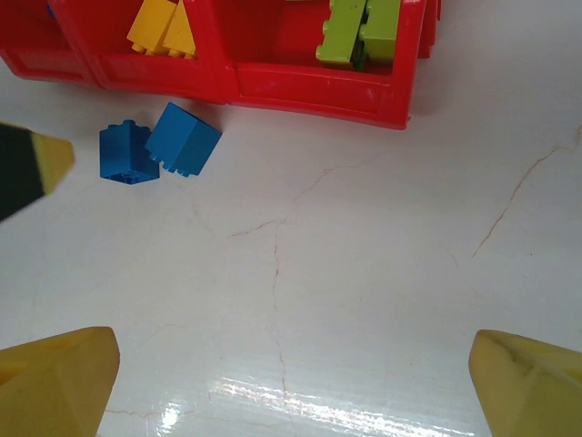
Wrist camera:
Tell me the sideways distance I'd have to cover to line up with the yellow lego at (150, 26). Answer in millimetres. Just the number. Use signs: + is right.

-107

Give the fingertip-relative position of the green lego at (342, 26), gripper frame. Answer in millimetres. Just the number. Count right and down and forward as positive.

+28, -79, +167

